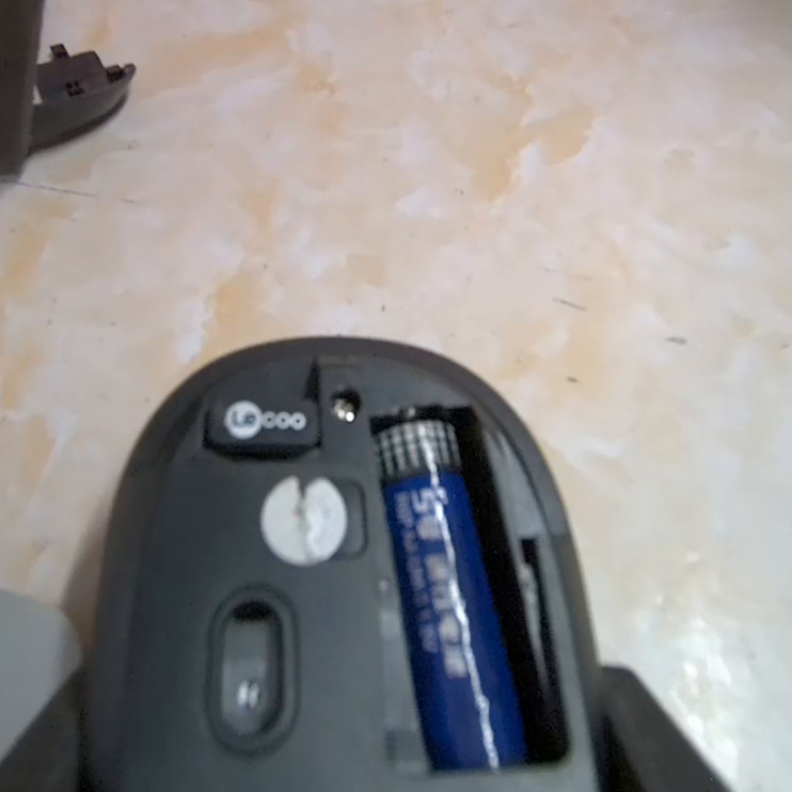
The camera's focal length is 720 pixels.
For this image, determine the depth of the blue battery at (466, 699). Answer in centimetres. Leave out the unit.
7.6
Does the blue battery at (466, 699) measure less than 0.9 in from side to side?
Yes
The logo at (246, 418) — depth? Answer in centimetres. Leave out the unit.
9.2
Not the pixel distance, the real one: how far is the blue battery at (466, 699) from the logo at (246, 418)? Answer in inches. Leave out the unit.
1.5
